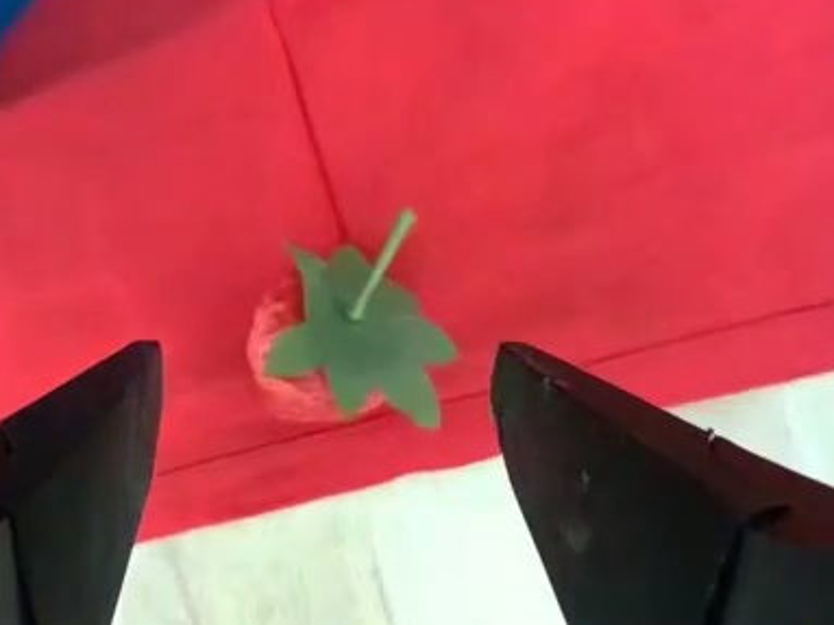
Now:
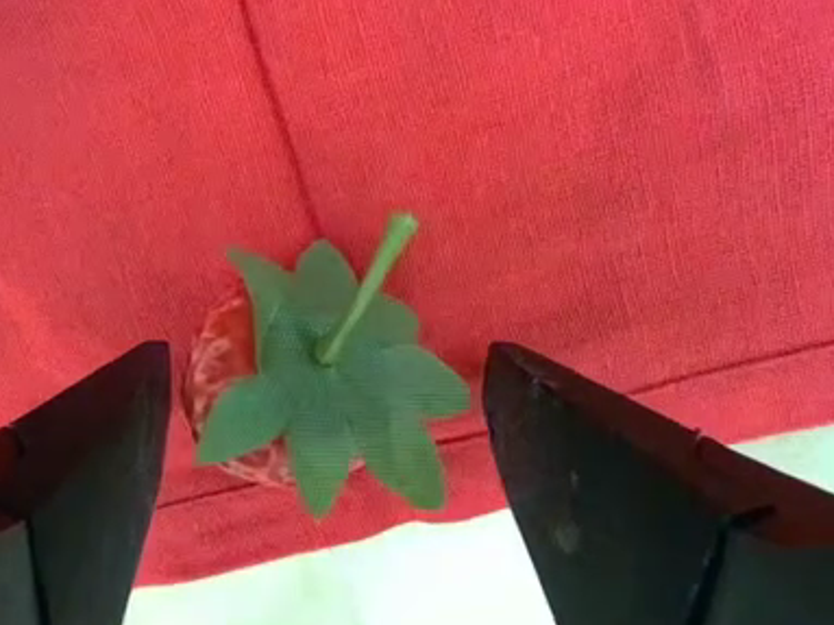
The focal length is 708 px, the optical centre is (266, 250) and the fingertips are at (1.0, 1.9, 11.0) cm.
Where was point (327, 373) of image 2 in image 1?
[353, 325]
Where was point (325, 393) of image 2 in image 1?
[352, 342]
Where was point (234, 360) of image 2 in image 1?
[287, 316]
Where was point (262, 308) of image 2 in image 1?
[308, 280]
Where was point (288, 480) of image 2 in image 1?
[328, 398]
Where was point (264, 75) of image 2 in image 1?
[309, 125]
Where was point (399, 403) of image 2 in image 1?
[407, 351]
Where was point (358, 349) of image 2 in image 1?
[376, 314]
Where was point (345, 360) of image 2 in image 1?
[366, 317]
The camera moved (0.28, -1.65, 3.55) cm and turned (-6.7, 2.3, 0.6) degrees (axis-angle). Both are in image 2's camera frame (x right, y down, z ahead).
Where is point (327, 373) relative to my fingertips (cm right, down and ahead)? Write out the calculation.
In image 1: (353, 325)
Lens distortion: small
Corrected for the turn = (353, 325) rotated by (6.7, -2.3, -0.6) degrees = (324, 241)
Parallax in y = 241 − 373 = -132 px
Pixels from centre = 241 − 250 = -9 px
Depth = (focal length × move down − pixels from centre × move ahead) ÷ parallax = (708 × (-1.65) − (-9) × 3.55) ÷ (-132) = (-1168.2 − (-31.95)) ÷ (-132) = -1136.25 ÷ (-132) = 8.6 cm
Right of the camera = (x − centre x) × depth ÷ focal length = (327 − 266) × 8.6 ÷ 708 = 0.7 cm
Down from the camera = (y − centre y) × depth ÷ focal length = (373 − 250) × 8.6 ÷ 708 = 1.5 cm
Offset = (right, down, depth) − fingertips = (0.7, 1.5, 8.6) − (1.0, 1.9, 11.0) = (-0.3, -0.4, -2.4) cm
Would the fingertips close on that exact spot? maybe
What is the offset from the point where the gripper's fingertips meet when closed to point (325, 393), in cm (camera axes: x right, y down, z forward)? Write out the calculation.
In image 1: (352, 342)
Lens distortion: small
Corrected for the turn = (352, 342) rotated by (6.7, -2.3, -0.6) degrees = (323, 258)
Parallax in y = 258 − 393 = -135 px
Pixels from centre = 258 − 250 = 8 px
Depth = (focal length × move down − pixels from centre × move ahead) ÷ parallax = (708 × (-1.65) − 8 × 3.55) ÷ (-135) = (-1168.2 − 28.4) ÷ (-135) = -1196.6 ÷ (-135) = 8.9 cm
Right of the camera = (x − centre x) × depth ÷ focal length = (325 − 266) × 8.9 ÷ 708 = 0.7 cm
Down from the camera = (y − centre y) × depth ÷ focal length = (393 − 250) × 8.9 ÷ 708 = 1.8 cm
Offset = (right, down, depth) − fingertips = (0.7, 1.8, 8.9) − (1.0, 1.9, 11.0) = (-0.3, -0.1, -2.1) cm
Would the fingertips close on that exact spot? yes
